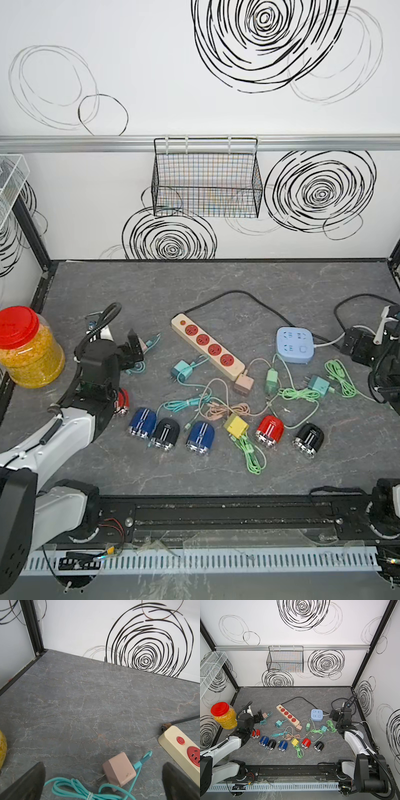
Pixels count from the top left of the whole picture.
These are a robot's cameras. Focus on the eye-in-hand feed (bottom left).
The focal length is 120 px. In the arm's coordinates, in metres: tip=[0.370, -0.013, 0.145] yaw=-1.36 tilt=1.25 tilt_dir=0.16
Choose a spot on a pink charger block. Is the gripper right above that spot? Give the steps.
Pink charger block: pixel (120, 770)
Going straight down, the gripper lands at: (92, 794)
Gap right in the image ~ 0.043 m
Gap up in the image ~ 0.030 m
Image right, in the arm's axes = (cos(yaw), sin(yaw)) = (cos(-1.36), sin(-1.36)) = (0.209, -0.978)
Image up, in the arm's axes = (-sin(yaw), cos(yaw)) = (0.978, 0.209)
Move = gap right * image right + gap up * image up = 0.043 * (0.209, -0.978) + 0.030 * (0.978, 0.209) = (0.038, -0.036) m
New position = tip + move = (0.370, -0.013) + (0.038, -0.036) = (0.408, -0.049) m
Length of the move = sqrt(0.038**2 + (-0.036)**2) = 0.052 m
Lined up (within 0.02 m)? 0.052 >= 0.02, so no
